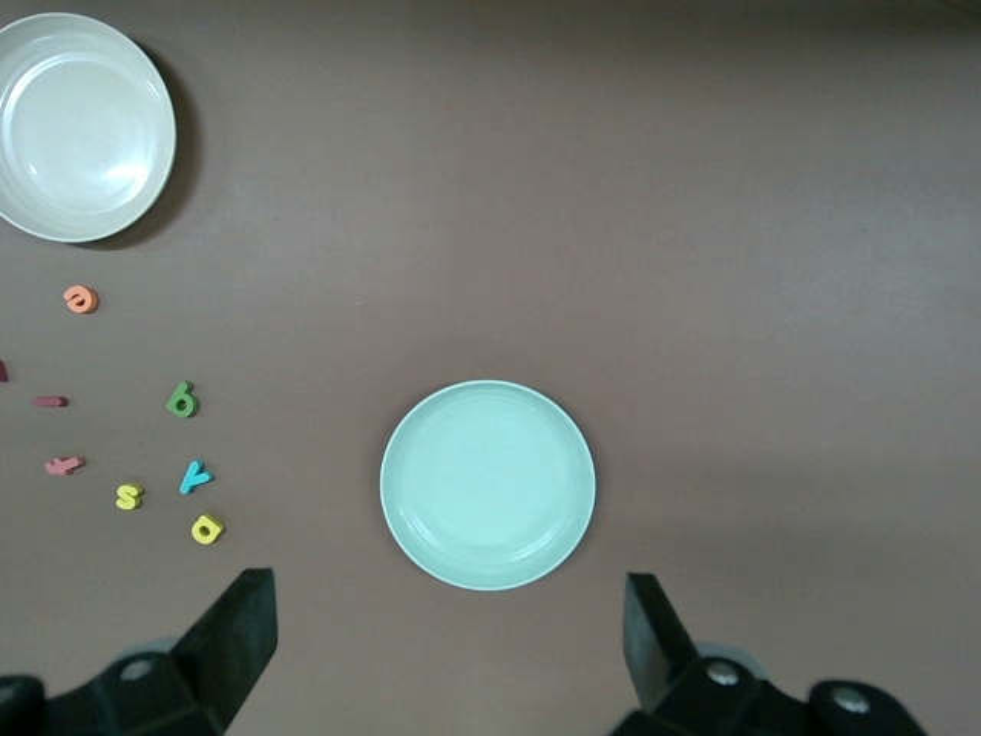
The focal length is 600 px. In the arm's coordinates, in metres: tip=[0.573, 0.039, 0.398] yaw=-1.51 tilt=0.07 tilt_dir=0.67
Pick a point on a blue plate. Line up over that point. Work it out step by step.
Blue plate: pixel (488, 476)
Going straight down, the gripper lands at: (495, 409)
Error right in the picture: about -0.008 m
Error up in the picture: about -0.064 m
Picture right, in the arm's axes = (cos(yaw), sin(yaw)) = (cos(-1.51), sin(-1.51)) = (0.061, -0.998)
Picture up, in the arm's axes = (-sin(yaw), cos(yaw)) = (0.998, 0.061)
Move = error right * picture right + error up * picture up = -0.008 * (0.061, -0.998) + (-0.064) * (0.998, 0.061) = (-0.064, 0.004) m
Goal = tip + move = (0.573, 0.039) + (-0.064, 0.004) = (0.509, 0.043) m
Length of the move = sqrt((-0.064)^2 + 0.004^2) = 0.064 m
Lined up before moving (within 0.02 m)? 0.064 >= 0.02, so no
